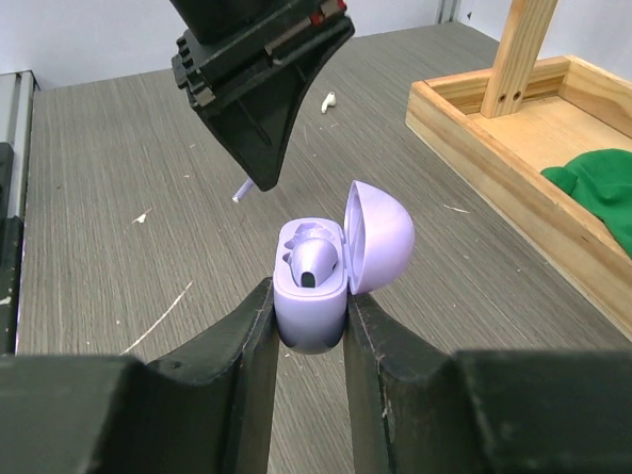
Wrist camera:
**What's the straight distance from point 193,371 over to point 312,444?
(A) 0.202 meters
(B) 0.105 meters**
(A)

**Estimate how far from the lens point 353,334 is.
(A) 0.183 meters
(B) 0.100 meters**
(B)

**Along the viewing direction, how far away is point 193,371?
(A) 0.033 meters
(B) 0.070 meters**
(B)

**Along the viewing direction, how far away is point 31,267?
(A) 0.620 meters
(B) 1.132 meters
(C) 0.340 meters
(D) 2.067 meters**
(C)

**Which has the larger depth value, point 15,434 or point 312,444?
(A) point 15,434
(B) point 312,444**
(B)

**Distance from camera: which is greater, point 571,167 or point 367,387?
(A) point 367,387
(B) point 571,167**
(B)

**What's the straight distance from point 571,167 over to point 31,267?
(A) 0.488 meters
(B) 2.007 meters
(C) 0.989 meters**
(A)

